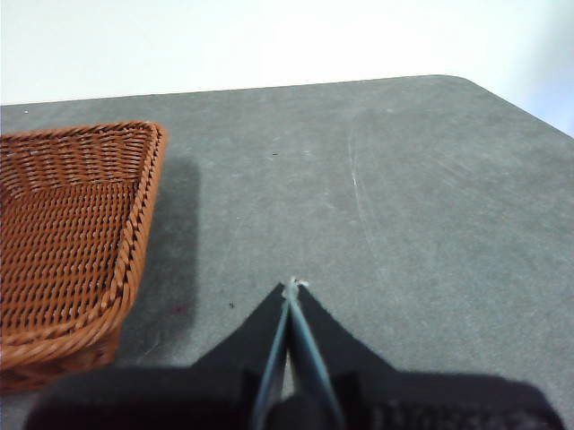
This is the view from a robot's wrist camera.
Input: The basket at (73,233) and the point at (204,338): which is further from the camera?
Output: the basket at (73,233)
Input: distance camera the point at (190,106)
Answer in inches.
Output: 25.8 inches
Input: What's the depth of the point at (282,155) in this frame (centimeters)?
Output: 49.8 centimeters
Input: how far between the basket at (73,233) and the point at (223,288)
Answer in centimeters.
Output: 14.7 centimeters
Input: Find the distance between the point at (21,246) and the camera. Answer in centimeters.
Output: 33.1 centimeters
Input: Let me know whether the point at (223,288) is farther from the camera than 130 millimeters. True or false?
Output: true
